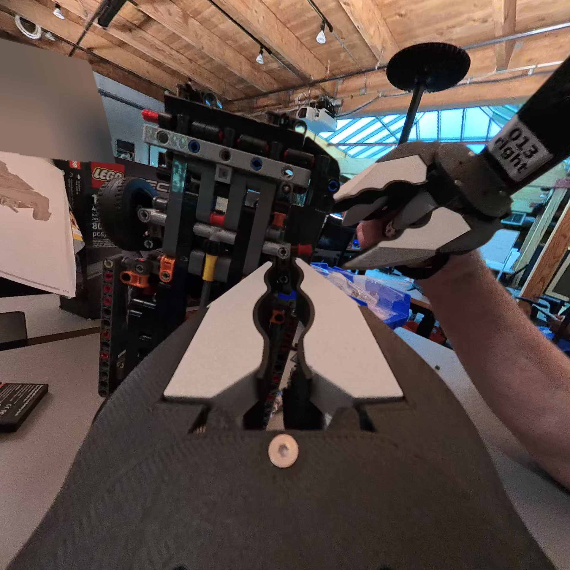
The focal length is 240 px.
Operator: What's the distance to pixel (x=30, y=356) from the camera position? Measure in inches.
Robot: roughly 11.9in
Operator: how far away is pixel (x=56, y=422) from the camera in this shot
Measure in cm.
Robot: roughly 23.2cm
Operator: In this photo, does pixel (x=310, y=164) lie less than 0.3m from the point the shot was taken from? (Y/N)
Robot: Y
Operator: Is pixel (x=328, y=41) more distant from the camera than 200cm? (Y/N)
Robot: Y
